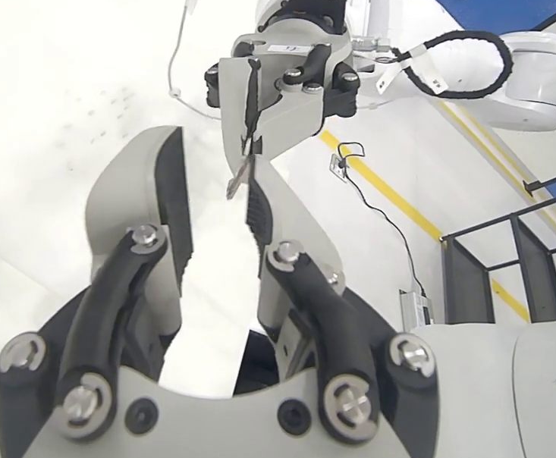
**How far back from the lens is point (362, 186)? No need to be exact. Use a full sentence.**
The depth of point (362, 186) is 1.96 m.

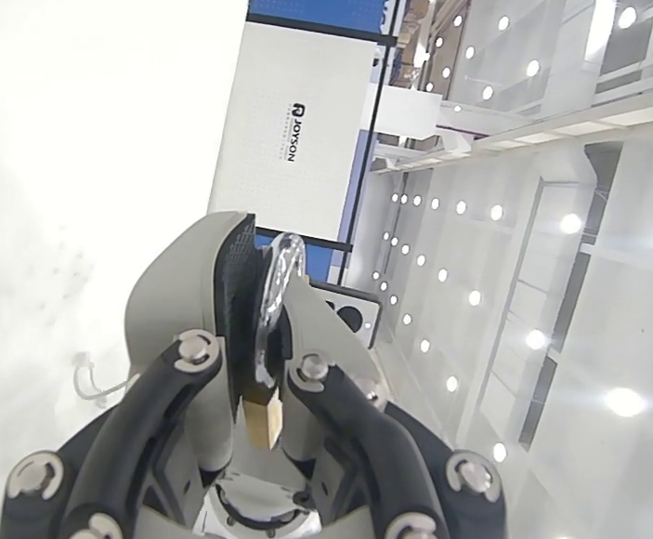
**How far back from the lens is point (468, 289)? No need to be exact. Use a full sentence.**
The depth of point (468, 289) is 6.31 m.

